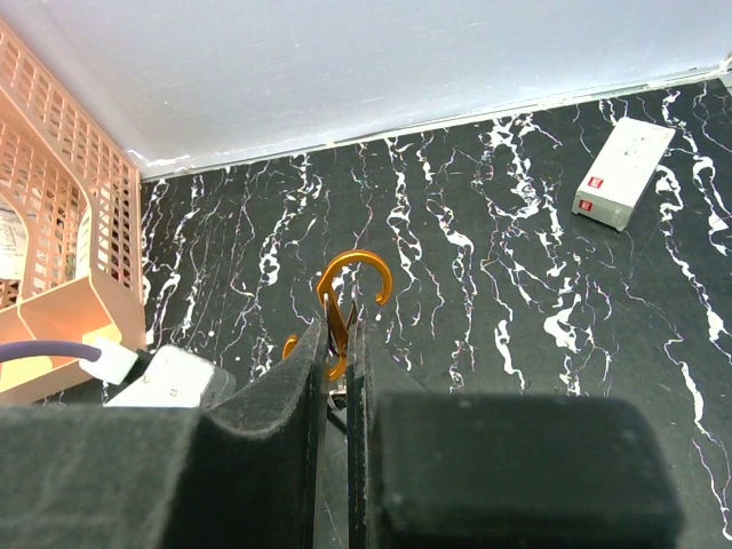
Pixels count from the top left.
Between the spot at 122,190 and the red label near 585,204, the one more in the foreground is the red label near 585,204.
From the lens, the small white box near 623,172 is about 43.9 centimetres away.
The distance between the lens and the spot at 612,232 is 44.8 centimetres.
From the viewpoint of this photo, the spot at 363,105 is 58.4 centimetres away.
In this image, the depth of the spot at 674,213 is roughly 44.3 centimetres.
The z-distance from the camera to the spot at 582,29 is 50.3 centimetres.
